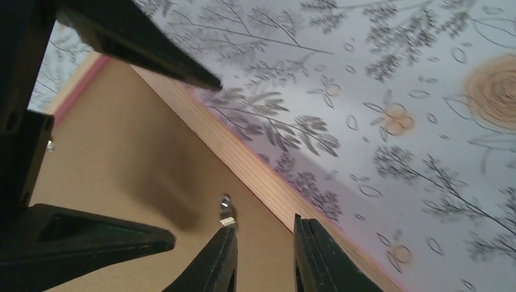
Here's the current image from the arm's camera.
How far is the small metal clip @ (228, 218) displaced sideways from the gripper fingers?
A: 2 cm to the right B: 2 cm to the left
B
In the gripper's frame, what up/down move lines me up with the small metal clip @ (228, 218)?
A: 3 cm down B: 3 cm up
A
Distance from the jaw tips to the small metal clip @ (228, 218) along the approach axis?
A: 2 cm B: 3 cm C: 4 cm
C
